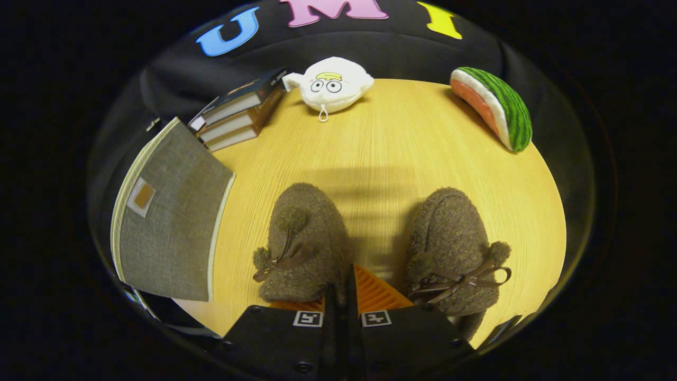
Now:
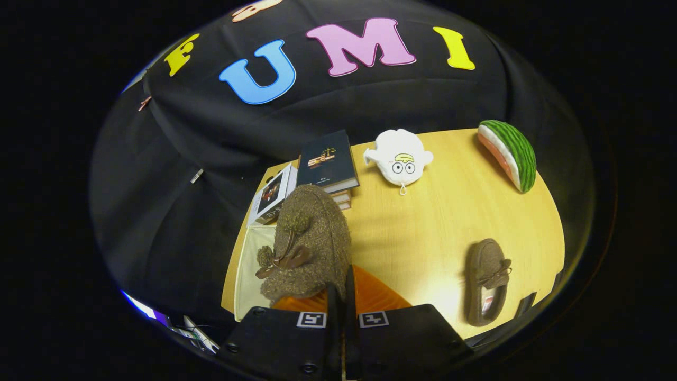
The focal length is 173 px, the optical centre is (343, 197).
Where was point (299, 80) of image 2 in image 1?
[259, 32]
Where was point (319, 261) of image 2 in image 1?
on the gripper
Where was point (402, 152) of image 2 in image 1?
[328, 71]
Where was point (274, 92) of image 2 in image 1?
[234, 44]
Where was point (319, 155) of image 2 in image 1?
[242, 85]
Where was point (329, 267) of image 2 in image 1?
on the gripper
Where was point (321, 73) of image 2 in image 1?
[282, 26]
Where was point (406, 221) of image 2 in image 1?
[312, 153]
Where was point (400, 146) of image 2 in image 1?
[331, 68]
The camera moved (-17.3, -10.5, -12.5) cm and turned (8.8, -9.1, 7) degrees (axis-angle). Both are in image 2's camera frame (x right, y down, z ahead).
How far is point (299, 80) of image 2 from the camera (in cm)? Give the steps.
Same point in image 1: (259, 32)
Lens distortion: too large to triangulate
Depth by eye ≈ 52.3 cm
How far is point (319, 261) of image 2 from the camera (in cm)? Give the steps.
Same point in image 1: it moves with the camera, so can't triangulate
Depth by eye ≈ 11.8 cm
